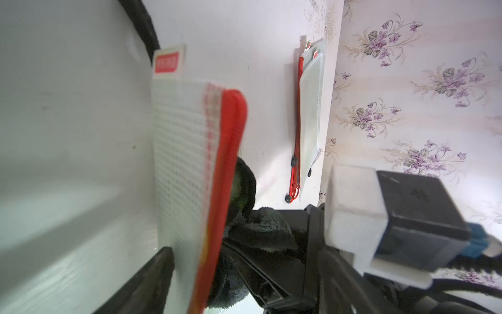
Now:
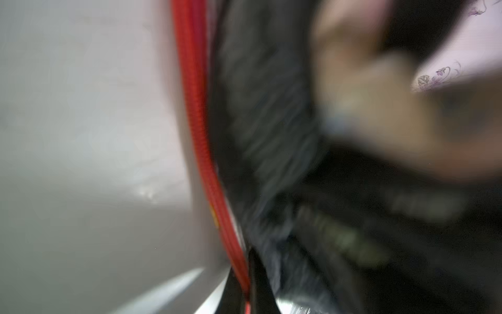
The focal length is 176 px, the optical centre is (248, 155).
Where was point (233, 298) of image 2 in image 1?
on the gripper
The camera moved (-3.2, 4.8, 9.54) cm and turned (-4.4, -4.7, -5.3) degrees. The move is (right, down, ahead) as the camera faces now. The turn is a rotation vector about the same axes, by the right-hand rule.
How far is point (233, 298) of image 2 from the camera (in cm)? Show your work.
In image 1: it moves with the camera, so can't triangulate
Depth by eye: about 6.1 cm
